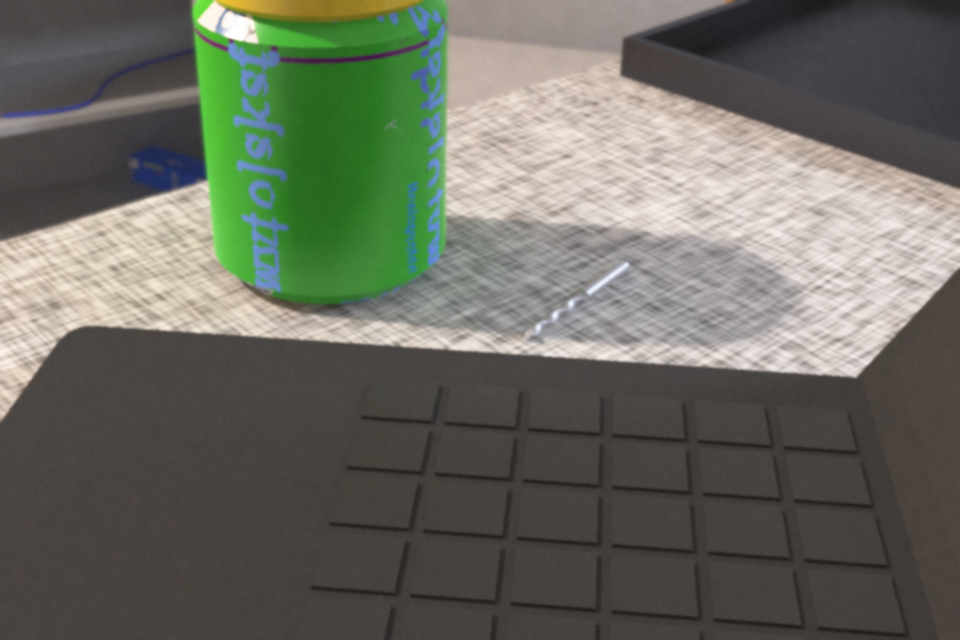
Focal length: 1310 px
the point at column 177, row 187 distance to camera: 1726 millimeters.
camera range to the point at column 867, row 23: 591 millimeters.
relative depth the point at column 497, row 2 wrt the point at column 219, row 393: 3033 millimeters.
